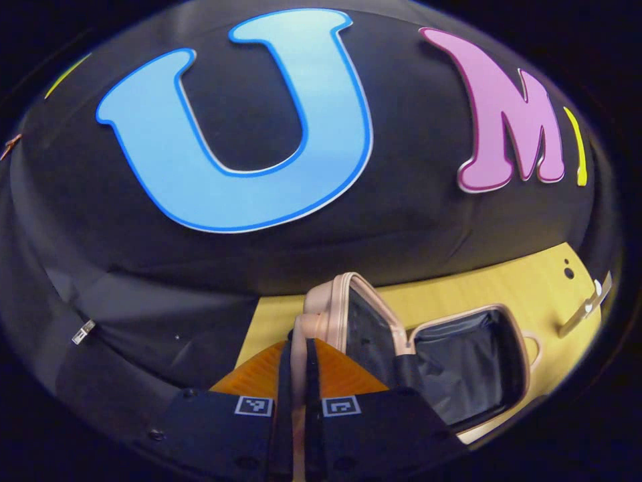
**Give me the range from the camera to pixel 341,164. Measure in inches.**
9.4 inches

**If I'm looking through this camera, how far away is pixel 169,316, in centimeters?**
43.2 centimeters

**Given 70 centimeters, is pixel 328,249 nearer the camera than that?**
yes

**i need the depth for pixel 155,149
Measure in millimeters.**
184 millimeters

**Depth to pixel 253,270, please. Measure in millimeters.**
412 millimeters

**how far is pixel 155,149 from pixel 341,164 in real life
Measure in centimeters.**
23.2 centimeters

